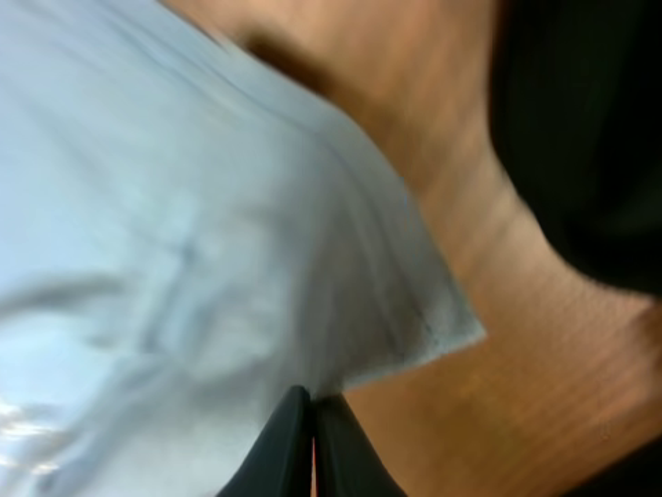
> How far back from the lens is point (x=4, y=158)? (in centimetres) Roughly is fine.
16 cm
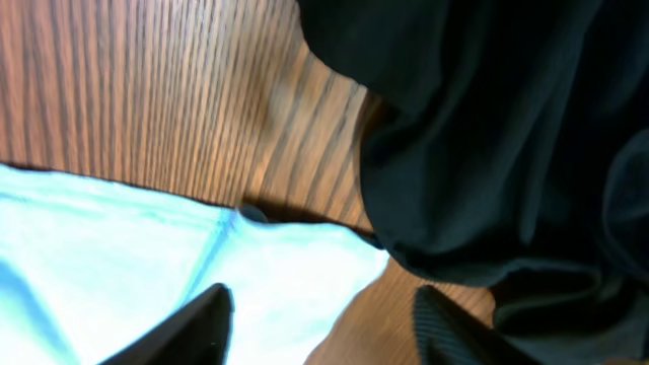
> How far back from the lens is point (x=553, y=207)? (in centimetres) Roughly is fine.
16 cm
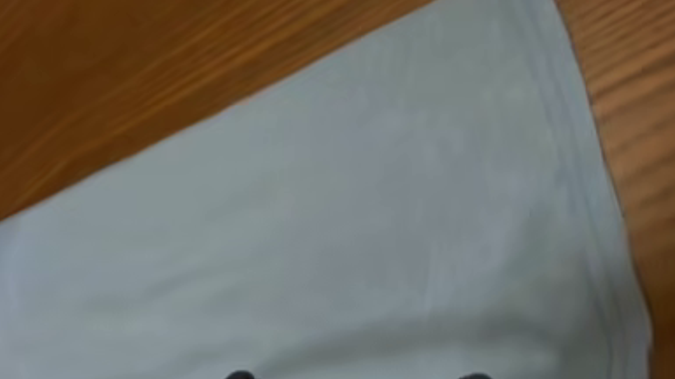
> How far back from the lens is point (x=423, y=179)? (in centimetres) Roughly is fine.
24 cm
